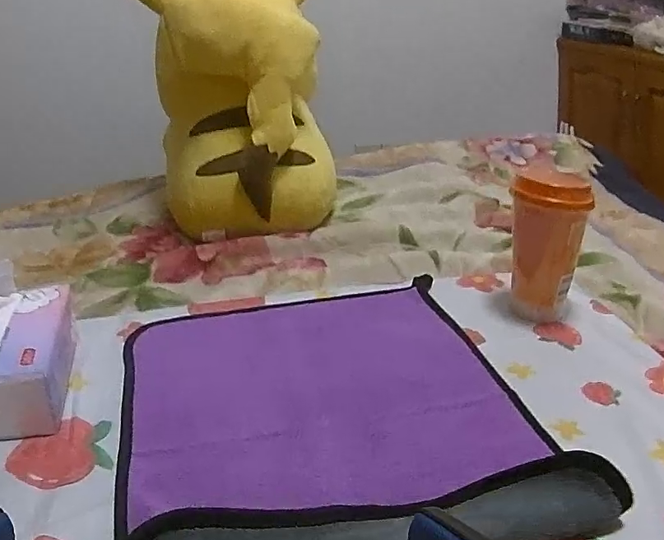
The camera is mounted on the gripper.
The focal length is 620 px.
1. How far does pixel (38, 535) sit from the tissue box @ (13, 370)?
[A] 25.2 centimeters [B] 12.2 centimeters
[B] 12.2 centimeters
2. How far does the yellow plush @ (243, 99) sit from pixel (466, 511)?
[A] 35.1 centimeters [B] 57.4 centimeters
[B] 57.4 centimeters
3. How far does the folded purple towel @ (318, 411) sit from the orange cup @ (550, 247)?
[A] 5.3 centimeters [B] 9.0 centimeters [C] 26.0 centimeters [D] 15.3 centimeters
[C] 26.0 centimeters
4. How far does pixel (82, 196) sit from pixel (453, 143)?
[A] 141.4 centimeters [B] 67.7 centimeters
[B] 67.7 centimeters
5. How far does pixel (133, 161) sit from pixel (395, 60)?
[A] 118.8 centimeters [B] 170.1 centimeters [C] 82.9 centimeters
[C] 82.9 centimeters
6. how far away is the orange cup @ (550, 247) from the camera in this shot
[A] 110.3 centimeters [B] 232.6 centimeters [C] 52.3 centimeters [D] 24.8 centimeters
[C] 52.3 centimeters
